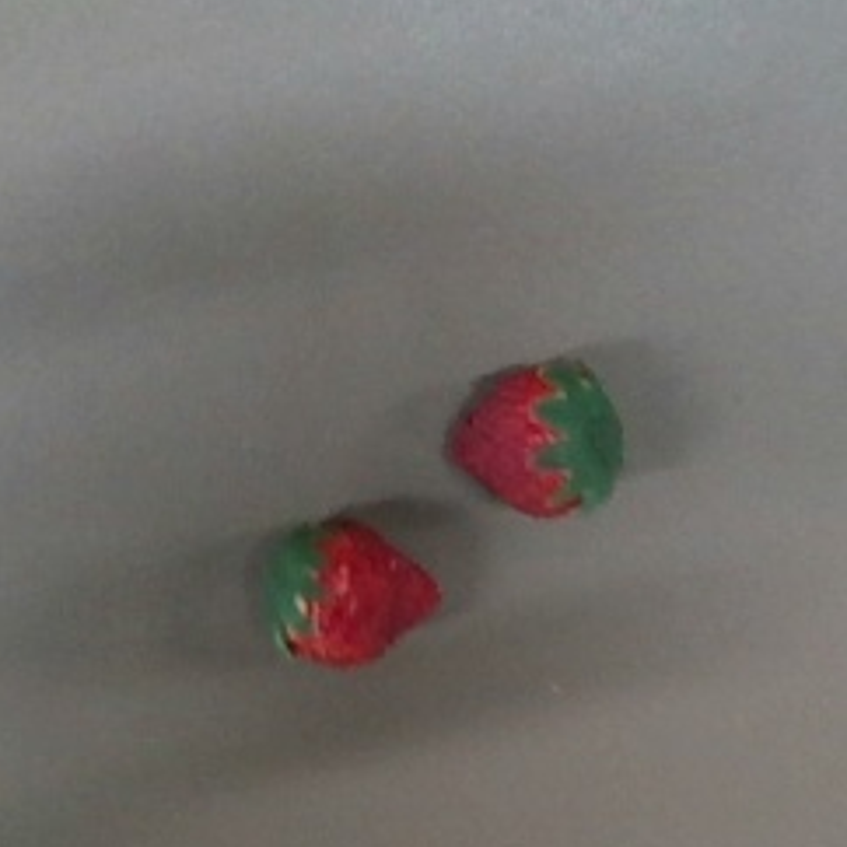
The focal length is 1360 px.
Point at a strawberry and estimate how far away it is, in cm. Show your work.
Location: (533, 439)
Endpoints: (481, 385), (612, 484)
Span in the image = sqrt((612 - 481)^2 + (484 - 385)^2) = 164 px
True span ≈ 3.5 cm
Depth = focal length * true span / span in the image = 1360 * 3.5 / 164 = 29.0 cm
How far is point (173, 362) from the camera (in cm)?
29.7
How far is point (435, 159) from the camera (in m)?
0.283
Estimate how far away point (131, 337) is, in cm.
29.5
